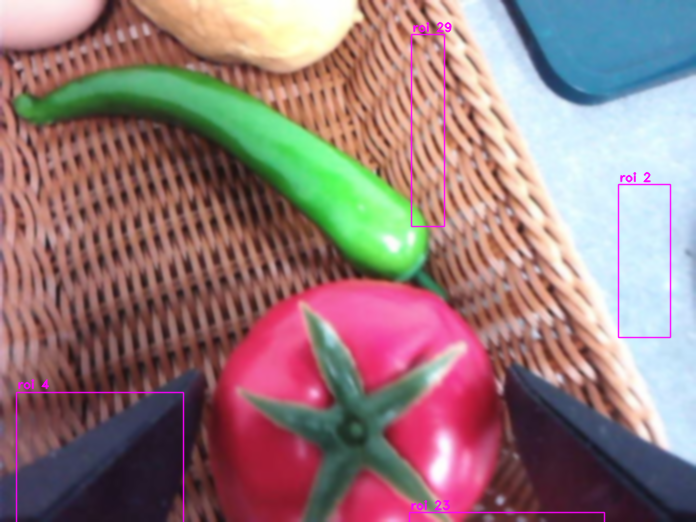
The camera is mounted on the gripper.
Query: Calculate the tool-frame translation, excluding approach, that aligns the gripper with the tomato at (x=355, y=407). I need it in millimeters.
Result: left by 1 millimetre / down by 2 millimetres
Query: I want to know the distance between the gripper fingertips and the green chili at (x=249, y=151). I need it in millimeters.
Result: ~96 millimetres
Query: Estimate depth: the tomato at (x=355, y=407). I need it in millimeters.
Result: ~116 millimetres
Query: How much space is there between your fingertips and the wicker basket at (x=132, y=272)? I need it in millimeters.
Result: ~110 millimetres
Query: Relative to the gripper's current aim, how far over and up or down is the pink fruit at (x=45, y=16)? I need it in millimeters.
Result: left by 114 millimetres / up by 92 millimetres
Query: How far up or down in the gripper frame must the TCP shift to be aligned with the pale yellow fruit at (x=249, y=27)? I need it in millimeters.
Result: up by 87 millimetres
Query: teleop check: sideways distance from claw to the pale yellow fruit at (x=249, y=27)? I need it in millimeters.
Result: left by 38 millimetres
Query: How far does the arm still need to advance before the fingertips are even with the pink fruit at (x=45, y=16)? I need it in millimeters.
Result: ~94 millimetres
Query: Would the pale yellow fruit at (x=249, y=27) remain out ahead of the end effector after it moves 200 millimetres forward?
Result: no
